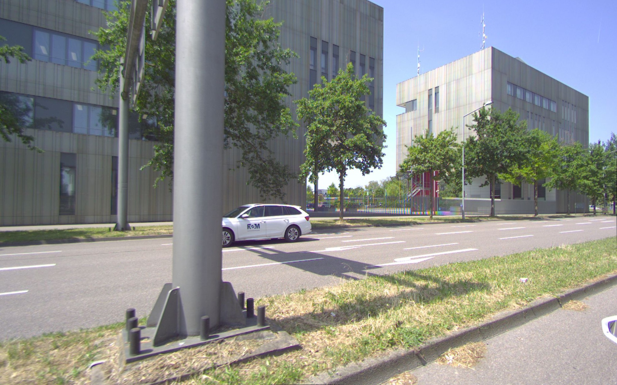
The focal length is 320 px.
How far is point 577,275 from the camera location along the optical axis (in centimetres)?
540

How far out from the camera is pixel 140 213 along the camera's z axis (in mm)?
21330

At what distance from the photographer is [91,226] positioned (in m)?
16.4

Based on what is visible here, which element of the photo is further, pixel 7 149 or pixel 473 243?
pixel 7 149

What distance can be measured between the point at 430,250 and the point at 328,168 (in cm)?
1715

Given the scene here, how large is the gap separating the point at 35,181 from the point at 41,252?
40.6 feet

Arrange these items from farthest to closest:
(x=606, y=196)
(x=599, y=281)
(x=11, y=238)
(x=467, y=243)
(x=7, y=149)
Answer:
(x=606, y=196)
(x=7, y=149)
(x=11, y=238)
(x=467, y=243)
(x=599, y=281)

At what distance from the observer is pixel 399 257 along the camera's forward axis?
25.9 ft

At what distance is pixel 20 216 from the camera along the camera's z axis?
59.1 feet

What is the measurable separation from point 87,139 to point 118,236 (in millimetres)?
9833

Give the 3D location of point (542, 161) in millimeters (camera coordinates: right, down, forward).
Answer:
(26882, -3757, 36636)

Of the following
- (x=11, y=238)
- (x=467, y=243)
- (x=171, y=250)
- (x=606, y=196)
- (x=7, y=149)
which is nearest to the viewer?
(x=171, y=250)

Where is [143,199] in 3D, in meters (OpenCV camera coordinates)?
(-11.37, 0.30, 21.45)

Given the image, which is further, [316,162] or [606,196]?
[606,196]

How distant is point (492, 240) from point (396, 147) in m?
50.7

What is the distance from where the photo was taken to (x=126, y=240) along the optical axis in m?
12.0

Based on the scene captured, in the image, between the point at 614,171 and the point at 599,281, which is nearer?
the point at 599,281

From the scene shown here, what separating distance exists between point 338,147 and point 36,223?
725 inches

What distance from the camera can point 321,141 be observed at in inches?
918

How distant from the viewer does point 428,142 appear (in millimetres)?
26535

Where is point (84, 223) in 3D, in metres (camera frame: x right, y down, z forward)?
(-12.95, 1.59, 18.06)

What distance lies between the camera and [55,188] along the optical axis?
18874 mm

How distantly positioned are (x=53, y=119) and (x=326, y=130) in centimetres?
1658
